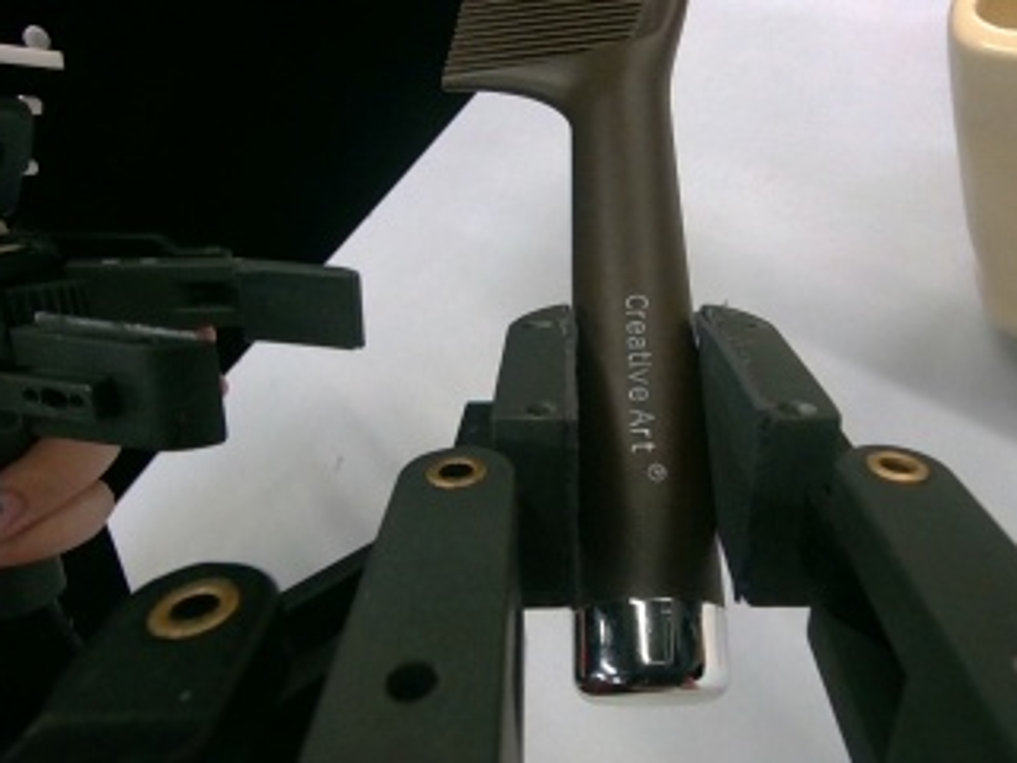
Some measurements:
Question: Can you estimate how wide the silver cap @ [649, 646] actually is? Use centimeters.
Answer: approx. 1.0 centimeters

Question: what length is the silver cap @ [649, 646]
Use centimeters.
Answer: approx. 1.7 centimeters

